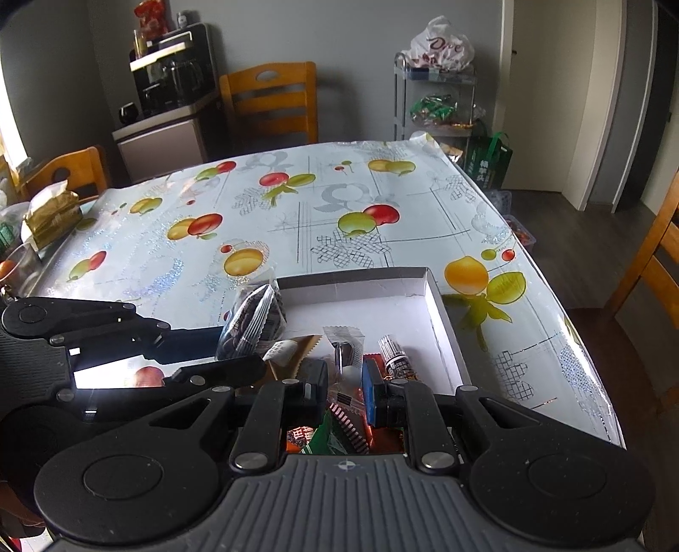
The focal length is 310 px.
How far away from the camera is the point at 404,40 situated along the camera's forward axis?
107.2 centimetres

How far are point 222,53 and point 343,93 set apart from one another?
0.615 metres

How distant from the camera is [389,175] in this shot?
0.535 meters

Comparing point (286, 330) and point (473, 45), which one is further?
point (473, 45)

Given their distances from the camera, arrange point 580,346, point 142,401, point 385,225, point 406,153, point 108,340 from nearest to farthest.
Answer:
point 142,401
point 108,340
point 580,346
point 385,225
point 406,153

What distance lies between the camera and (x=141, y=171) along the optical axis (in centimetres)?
107.3

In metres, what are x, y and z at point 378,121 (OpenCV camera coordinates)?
(0.153, -0.821, 1.375)

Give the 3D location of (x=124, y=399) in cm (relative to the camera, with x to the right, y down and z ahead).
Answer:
(-8.9, 4.4, 9.8)

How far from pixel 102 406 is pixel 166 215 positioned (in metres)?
0.515

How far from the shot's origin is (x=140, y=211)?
0.535 meters

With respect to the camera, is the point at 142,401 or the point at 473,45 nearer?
the point at 142,401

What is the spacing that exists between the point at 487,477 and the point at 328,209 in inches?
17.89

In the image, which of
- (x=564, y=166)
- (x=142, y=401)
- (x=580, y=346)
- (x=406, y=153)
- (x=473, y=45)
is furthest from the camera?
(x=564, y=166)

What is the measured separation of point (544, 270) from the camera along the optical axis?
4.593ft

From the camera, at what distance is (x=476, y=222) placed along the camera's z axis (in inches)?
15.93

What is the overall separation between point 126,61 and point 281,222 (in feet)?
4.893

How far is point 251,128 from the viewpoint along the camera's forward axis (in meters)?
1.260

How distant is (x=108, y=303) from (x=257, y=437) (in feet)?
0.480

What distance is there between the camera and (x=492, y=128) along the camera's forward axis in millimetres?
1389

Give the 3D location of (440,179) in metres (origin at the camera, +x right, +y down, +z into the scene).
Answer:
(0.160, -0.189, 0.499)

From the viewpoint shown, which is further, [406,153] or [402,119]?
[402,119]

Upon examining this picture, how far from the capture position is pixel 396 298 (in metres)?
0.336

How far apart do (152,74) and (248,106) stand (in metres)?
0.504
